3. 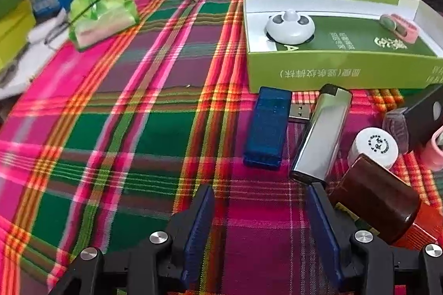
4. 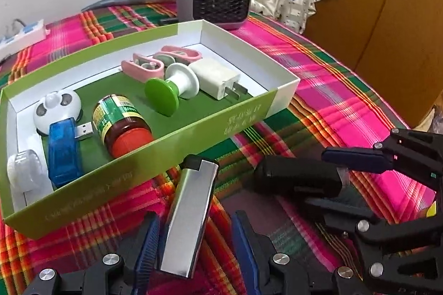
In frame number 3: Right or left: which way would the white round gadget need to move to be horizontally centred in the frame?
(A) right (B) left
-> B
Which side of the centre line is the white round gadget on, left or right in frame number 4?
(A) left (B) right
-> A
